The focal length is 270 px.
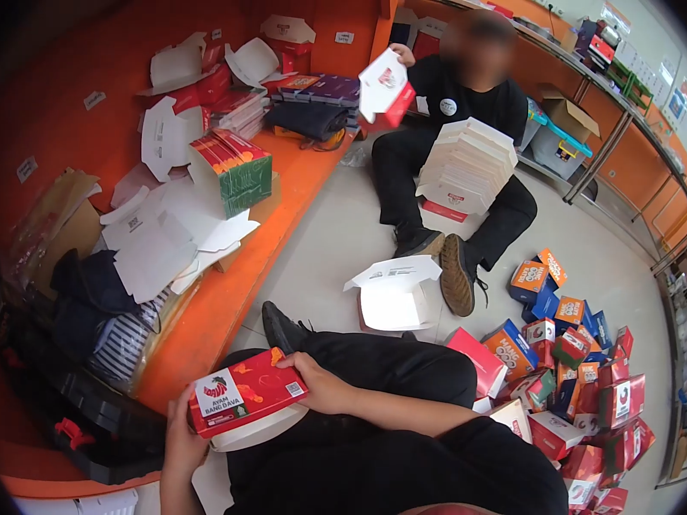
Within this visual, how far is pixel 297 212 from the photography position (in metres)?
0.678

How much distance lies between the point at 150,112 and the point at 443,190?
1.005 metres

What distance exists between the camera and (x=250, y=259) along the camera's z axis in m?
0.589

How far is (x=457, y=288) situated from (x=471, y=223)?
35.2 centimetres

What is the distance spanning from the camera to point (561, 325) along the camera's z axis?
2.274 ft

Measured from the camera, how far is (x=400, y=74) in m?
0.614

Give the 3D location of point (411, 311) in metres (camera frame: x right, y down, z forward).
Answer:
(0.200, 0.157, 0.753)

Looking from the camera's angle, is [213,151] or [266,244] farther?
[266,244]

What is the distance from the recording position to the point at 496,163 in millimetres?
719

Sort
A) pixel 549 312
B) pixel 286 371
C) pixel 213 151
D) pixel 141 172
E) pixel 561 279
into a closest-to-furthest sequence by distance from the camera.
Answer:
pixel 286 371 < pixel 213 151 < pixel 141 172 < pixel 549 312 < pixel 561 279

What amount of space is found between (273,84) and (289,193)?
57.8cm

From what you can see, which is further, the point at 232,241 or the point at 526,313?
the point at 526,313

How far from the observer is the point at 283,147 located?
0.846m

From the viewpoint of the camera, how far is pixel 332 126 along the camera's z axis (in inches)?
31.46

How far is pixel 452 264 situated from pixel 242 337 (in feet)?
2.202

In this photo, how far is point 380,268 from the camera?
68.9 cm

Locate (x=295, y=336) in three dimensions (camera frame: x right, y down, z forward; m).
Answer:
(-0.118, 0.193, 0.622)

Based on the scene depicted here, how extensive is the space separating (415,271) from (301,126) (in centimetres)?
60.7

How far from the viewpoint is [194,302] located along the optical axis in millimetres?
512

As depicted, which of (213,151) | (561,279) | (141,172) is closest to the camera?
(213,151)

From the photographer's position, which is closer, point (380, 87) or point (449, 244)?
point (380, 87)

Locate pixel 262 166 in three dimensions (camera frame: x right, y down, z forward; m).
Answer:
(-0.160, -0.179, 0.484)

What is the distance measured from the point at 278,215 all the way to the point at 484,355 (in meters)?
0.640
